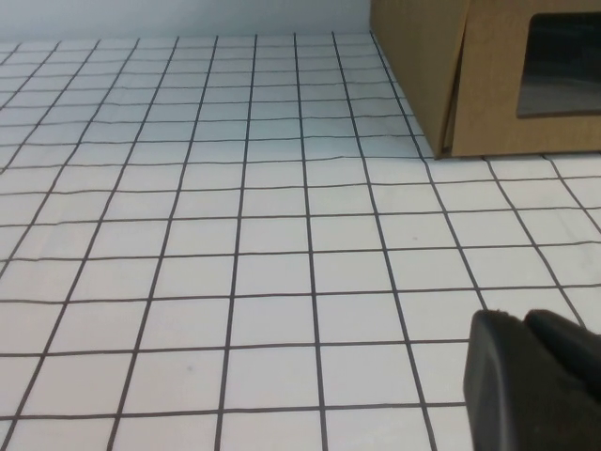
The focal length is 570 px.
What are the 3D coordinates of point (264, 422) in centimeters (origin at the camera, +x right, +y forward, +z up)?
(-1.7, 26.3, -8.7)

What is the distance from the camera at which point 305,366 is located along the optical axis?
28.8cm

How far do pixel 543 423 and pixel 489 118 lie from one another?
14.95 inches

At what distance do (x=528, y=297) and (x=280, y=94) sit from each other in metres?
0.327

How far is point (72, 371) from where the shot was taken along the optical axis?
28.9 centimetres

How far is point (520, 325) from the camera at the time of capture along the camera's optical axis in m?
0.108

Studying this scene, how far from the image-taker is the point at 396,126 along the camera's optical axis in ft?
1.644

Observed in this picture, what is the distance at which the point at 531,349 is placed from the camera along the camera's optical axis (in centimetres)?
9.8

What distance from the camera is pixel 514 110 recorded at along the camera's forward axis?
0.423m

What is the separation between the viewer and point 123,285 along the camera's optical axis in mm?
340

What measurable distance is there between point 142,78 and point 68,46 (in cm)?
14.7

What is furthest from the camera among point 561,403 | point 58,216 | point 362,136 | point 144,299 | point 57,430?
point 362,136

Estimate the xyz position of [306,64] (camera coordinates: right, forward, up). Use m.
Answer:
(0.005, 0.624, 0.182)

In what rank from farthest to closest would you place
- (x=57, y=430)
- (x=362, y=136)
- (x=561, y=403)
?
(x=362, y=136), (x=57, y=430), (x=561, y=403)

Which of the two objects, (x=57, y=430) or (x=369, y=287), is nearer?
(x=57, y=430)

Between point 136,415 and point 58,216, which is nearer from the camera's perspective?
point 136,415

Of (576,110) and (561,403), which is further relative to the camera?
(576,110)

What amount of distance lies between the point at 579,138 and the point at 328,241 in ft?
0.729

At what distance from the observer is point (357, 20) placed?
70.2cm

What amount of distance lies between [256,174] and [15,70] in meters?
0.350

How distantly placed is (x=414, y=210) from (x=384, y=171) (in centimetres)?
5.6

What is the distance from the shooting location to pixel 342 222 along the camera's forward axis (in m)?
0.387

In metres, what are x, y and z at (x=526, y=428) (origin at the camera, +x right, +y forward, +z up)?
(0.030, 0.077, -0.026)
